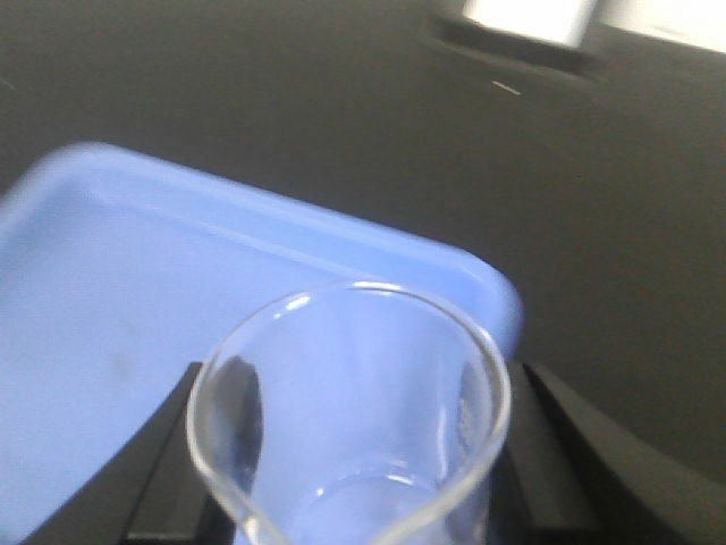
The estimated distance from the surface at 556,85 to the surface at 381,411 is 46.5 centimetres.
The surface at 421,82 appears at a camera distance of 51.2 centimetres.
The distance from the surface at 338,468 to the surface at 336,74 is 43.9 centimetres.
As the crow flies, the surface at 102,122 to the surface at 321,495 is 42.6 centimetres.
The depth of the surface at 381,411 is 13.1 centimetres.
The depth of the surface at 556,85 is 51.8 centimetres.
As far as I can tell, the surface at 102,122 is 46.4 centimetres from the camera.
